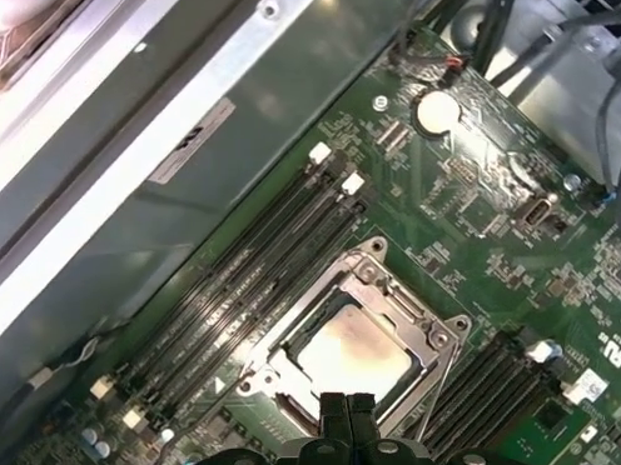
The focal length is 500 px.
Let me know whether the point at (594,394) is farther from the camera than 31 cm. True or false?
false

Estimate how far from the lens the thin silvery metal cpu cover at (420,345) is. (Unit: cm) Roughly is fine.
I'd estimate 23 cm.

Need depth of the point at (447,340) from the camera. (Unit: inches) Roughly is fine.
9 in.

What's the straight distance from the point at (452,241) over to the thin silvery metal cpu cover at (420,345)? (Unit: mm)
That's roughly 52 mm.

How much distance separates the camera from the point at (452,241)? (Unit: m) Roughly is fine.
Roughly 0.24 m.

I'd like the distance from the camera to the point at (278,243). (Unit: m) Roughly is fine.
About 0.24 m from the camera.

